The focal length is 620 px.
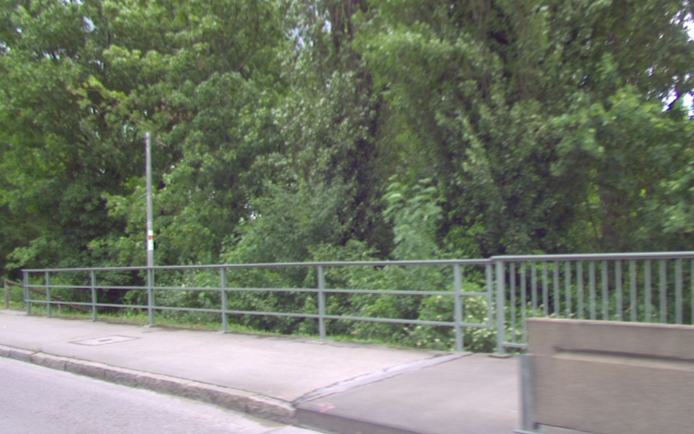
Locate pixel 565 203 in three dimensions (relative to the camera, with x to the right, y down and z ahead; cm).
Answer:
(379, -22, 1062)

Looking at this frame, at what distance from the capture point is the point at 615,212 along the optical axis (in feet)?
59.4

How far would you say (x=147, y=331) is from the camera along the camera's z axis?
11256 millimetres

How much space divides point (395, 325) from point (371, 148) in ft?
24.7

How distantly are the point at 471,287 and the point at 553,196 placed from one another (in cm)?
252

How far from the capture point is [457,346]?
8.09 meters

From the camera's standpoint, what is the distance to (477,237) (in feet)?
37.2

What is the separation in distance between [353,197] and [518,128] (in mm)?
5626

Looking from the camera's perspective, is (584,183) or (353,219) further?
(353,219)

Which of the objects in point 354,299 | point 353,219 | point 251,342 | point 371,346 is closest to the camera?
point 371,346

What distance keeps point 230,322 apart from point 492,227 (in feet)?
18.7

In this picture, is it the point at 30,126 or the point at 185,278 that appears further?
the point at 30,126

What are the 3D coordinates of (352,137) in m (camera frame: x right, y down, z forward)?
(0.15, -1.83, 14.94)

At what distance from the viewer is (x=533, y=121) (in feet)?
33.4

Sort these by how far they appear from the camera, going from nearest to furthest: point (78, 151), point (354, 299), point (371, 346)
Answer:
point (371, 346)
point (354, 299)
point (78, 151)

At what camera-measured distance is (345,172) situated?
15774 millimetres

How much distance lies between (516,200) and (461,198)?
1.11 meters

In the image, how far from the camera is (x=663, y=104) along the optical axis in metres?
9.45

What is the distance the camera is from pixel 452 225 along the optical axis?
1202cm

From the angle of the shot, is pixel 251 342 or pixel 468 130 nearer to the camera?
pixel 251 342

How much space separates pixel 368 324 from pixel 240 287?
2.94m

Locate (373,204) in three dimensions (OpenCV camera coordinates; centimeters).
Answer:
(68, -30, 1549)

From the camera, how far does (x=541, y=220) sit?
10.7m
